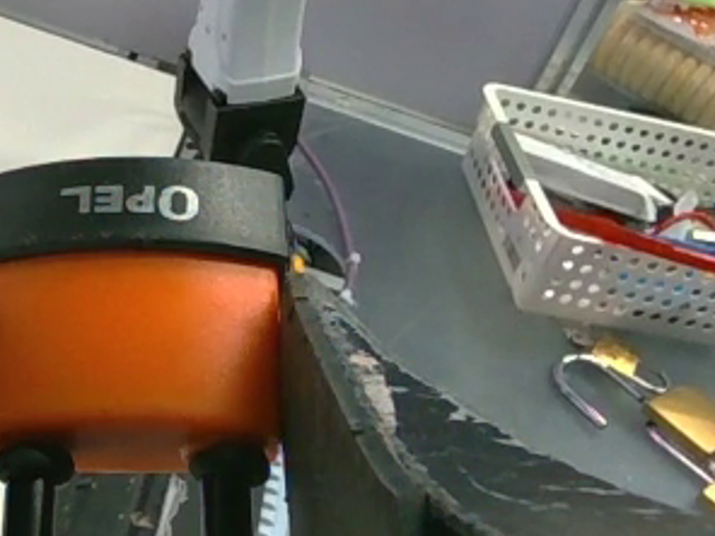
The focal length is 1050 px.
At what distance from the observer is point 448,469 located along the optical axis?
87 mm

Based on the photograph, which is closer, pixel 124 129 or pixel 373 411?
pixel 373 411

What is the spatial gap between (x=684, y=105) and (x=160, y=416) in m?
1.070

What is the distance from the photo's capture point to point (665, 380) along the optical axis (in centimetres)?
83.1

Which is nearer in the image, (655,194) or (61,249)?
(61,249)

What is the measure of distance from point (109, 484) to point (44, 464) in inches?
17.91

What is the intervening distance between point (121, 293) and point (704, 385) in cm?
76.5

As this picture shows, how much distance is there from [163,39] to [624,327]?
1.610 feet

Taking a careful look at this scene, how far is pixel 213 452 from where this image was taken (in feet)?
0.452

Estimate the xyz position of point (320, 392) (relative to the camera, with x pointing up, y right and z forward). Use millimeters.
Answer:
(-13, -4, 110)

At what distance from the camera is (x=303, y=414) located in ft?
0.403

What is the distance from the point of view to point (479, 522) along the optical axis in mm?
71

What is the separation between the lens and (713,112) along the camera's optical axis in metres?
1.125

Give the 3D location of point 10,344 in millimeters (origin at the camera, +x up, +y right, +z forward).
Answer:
(-11, -46, 136)

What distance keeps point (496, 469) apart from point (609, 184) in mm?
875

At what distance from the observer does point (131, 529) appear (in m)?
0.552

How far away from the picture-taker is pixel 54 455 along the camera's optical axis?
13.3cm

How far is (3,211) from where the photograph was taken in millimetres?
145

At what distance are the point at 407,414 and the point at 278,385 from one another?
4.2 centimetres

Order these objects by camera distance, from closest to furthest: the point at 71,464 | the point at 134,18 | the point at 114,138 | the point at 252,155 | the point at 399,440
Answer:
the point at 399,440
the point at 71,464
the point at 252,155
the point at 114,138
the point at 134,18

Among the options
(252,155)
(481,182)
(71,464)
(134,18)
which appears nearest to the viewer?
(71,464)

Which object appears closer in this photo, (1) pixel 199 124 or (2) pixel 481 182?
(1) pixel 199 124

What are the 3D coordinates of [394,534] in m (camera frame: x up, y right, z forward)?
(-0.020, 0.002, 0.082)
